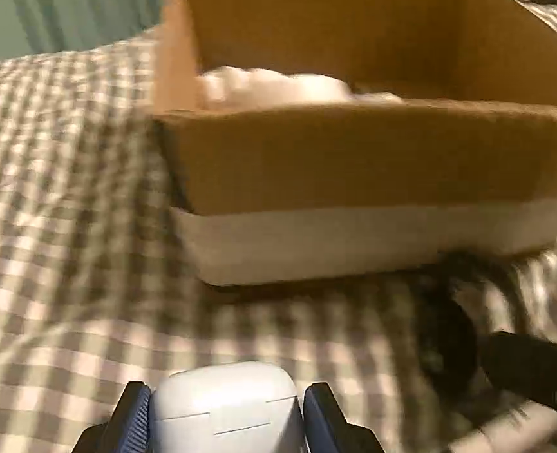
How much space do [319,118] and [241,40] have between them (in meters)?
0.19

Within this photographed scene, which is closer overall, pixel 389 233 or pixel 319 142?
pixel 319 142

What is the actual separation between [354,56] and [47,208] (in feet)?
0.81

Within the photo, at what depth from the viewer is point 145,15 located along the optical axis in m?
1.93

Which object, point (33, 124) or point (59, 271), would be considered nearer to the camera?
point (59, 271)

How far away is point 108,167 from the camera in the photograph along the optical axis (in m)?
0.25

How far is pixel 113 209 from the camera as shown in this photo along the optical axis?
0.22 meters

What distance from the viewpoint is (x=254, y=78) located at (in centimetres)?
23.8

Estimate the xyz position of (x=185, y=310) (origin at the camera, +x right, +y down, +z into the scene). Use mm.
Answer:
(-44, 39, 180)

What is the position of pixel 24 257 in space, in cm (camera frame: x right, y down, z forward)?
(-13.0, 1.2, 17.4)

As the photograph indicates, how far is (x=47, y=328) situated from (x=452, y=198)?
17.8 cm

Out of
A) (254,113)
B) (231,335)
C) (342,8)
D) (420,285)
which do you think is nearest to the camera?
(254,113)

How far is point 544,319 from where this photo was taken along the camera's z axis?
186mm

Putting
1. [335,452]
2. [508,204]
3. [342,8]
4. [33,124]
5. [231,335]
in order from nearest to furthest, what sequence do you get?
[335,452]
[508,204]
[231,335]
[342,8]
[33,124]

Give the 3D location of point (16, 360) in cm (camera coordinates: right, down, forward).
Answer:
(-10.2, 5.0, 12.4)

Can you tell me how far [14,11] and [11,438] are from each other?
135.3cm

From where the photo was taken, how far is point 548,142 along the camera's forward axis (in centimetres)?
12.5

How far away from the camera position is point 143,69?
1.065ft

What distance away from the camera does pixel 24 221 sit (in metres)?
0.20

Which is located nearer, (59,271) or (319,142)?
(319,142)

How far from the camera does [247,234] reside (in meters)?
0.15

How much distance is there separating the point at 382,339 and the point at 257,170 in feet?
0.35

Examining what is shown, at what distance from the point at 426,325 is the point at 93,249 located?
176mm
